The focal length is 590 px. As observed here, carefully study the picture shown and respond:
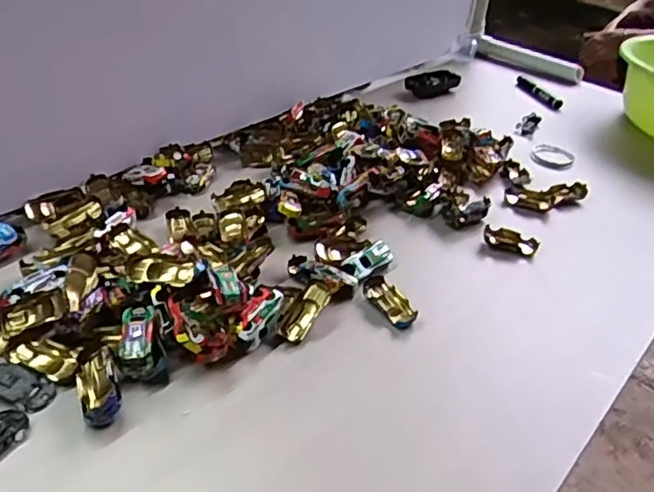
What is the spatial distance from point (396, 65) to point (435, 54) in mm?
85

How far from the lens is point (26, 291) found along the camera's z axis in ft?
1.720

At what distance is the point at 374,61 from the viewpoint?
123.7 cm

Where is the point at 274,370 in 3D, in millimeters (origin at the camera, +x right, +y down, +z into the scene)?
(-45, 108, 511)

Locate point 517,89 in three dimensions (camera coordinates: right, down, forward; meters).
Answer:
(0.337, -0.277, 1.040)

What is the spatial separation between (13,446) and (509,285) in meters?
0.490

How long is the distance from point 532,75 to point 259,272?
2.561 feet

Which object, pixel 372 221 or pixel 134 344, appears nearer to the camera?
pixel 134 344

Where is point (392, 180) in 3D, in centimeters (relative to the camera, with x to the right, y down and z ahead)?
(7.9, -7.9, 70.9)

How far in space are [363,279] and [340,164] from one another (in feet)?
0.652

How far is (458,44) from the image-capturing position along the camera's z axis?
1.161 meters

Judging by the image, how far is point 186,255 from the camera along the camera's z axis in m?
0.606

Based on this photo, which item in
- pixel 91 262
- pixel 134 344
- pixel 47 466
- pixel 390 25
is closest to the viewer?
pixel 47 466

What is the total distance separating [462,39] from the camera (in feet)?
3.815

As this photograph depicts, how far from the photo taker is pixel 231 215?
2.099 ft

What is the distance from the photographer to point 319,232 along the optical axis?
2.207ft

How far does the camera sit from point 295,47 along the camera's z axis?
1266 millimetres

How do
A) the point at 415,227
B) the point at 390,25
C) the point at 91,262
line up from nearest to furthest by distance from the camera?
the point at 91,262, the point at 415,227, the point at 390,25

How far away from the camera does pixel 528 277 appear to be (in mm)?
656

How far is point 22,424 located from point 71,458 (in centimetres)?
5.2

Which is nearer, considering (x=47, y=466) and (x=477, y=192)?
(x=47, y=466)

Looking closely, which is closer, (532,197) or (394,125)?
(532,197)

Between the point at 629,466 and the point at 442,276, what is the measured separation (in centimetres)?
98.6
